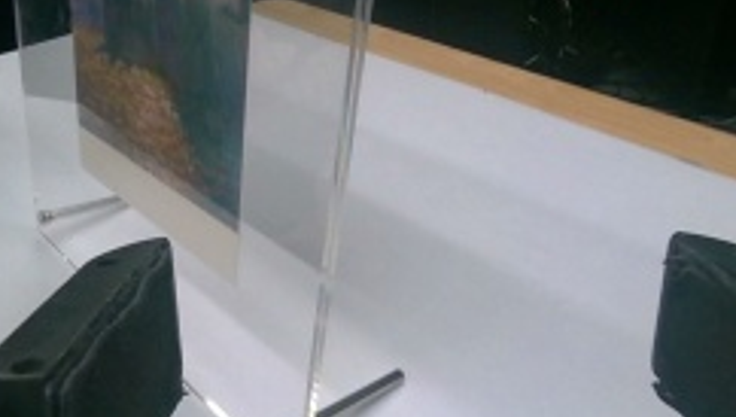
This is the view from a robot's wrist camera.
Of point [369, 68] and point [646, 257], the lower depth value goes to point [646, 257].
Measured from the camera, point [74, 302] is 7.6 centimetres away.
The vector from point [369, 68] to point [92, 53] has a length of 32.1 centimetres.
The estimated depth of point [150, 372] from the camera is 8.3 centimetres.
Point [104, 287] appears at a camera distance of 8.0 centimetres.
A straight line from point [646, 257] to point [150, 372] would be 32.6 centimetres long.
